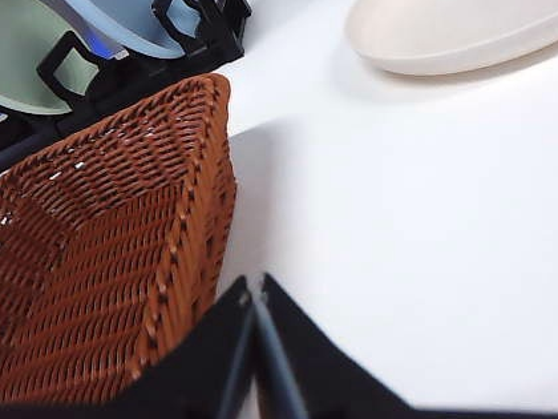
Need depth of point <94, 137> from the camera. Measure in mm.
419 mm.
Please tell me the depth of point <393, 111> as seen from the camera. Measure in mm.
379 mm.
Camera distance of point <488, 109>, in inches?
13.0 in.
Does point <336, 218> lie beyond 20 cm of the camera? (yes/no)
Yes.
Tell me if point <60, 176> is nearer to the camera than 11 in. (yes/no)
No.
